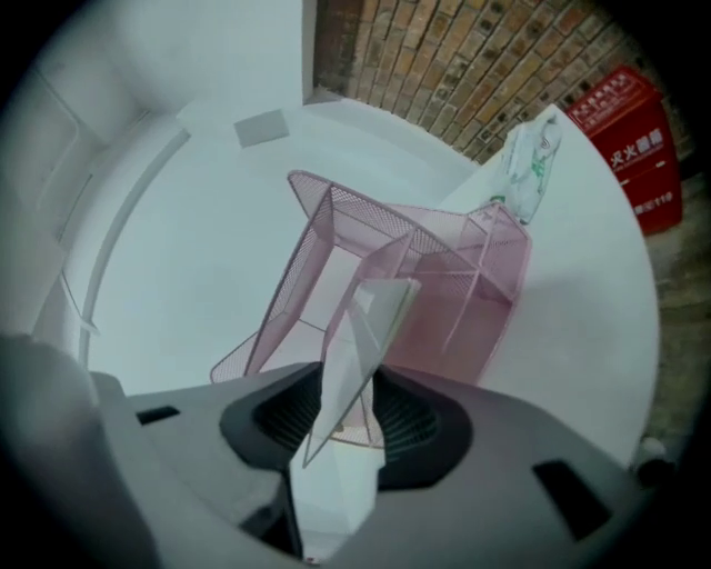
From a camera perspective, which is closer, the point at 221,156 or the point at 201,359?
the point at 201,359

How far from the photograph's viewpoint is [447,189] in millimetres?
570

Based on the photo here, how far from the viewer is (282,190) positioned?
0.570 metres

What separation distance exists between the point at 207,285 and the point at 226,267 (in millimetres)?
96

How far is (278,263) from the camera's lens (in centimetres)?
53.5

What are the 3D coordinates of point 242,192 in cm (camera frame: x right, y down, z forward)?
(-42.6, -36.0, 54.4)

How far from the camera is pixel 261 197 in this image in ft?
1.817

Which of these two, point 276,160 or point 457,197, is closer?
point 457,197

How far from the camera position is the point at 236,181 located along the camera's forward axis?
1.784 ft

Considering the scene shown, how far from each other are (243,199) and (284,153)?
0.901ft

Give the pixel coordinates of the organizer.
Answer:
(468,278)

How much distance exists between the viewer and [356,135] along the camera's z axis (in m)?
0.514

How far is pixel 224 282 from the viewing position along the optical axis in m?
0.497

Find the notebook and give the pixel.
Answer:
[361, 332]

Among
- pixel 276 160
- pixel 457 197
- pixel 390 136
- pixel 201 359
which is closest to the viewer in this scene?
pixel 457 197

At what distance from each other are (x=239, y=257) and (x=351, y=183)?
1.666ft

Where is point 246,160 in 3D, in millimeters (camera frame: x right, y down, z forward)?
(-458, -540, 562)

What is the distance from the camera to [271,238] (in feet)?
1.777

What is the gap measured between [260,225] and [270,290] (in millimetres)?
241
